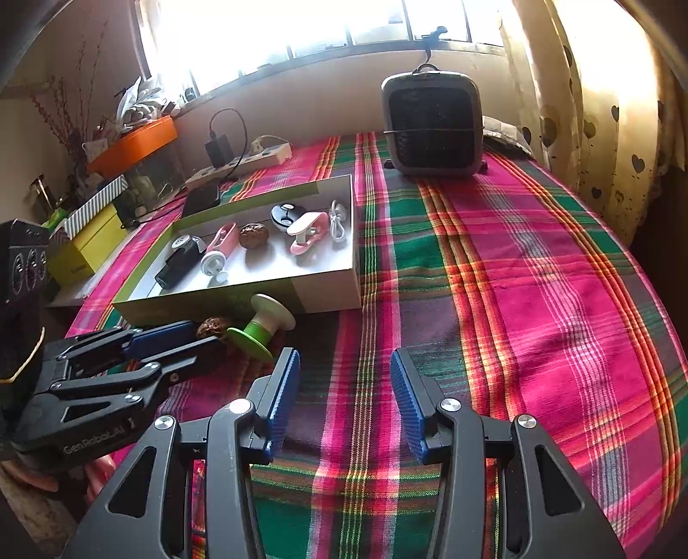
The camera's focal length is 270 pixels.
estimated depth of the grey heater located at (434, 125): 24.0 centimeters
camera range to the power strip located at (241, 166): 46.3 centimeters
measured depth of the plaid cloth located at (538, 301): 14.5 centimeters
lens-to-point (235, 221) distance: 28.9 centimeters
lens-to-point (393, 420) distance: 12.0 centimeters
camera range to point (196, 126): 53.4 centimeters
